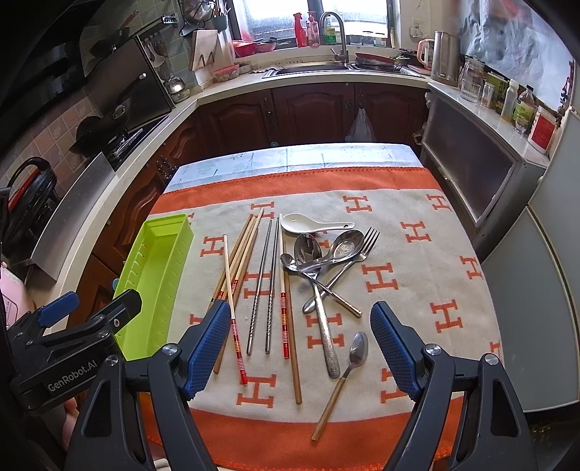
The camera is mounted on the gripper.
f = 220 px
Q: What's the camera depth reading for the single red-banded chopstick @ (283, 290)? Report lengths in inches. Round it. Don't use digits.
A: Twelve inches
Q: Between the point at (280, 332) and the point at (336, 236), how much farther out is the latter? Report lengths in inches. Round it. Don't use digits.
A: Three inches
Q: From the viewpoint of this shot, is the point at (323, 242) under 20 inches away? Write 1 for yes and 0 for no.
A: 1
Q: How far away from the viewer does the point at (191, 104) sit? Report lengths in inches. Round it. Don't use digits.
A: Twenty-nine inches
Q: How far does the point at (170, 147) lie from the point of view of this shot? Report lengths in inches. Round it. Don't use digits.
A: Twenty-six inches
